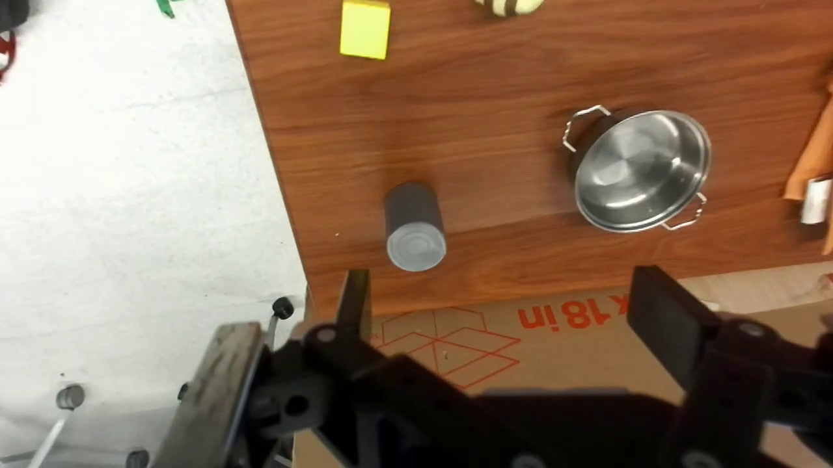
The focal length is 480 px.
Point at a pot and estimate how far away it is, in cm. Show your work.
Pixel: (638, 171)
Edge pixels: (631, 233), (638, 111)
Size in pixels = √((638 − 631)² + (233 − 111)²) = 122 px
True size ≈ 10.1 cm
Distance from the camera = focal length × true size / size in pixels = 480 × 10.1 / 122 = 39.7 cm
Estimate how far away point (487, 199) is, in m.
0.409
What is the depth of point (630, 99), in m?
0.369
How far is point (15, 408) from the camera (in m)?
1.531
